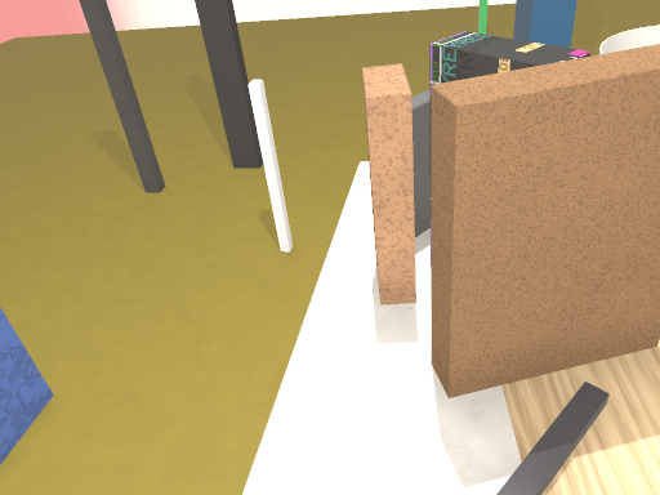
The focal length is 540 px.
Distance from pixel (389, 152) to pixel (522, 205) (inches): 3.8
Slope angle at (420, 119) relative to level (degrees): 90
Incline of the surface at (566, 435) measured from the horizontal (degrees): 0
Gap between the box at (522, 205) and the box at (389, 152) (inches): 2.3
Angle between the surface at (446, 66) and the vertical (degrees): 0
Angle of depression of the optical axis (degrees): 35
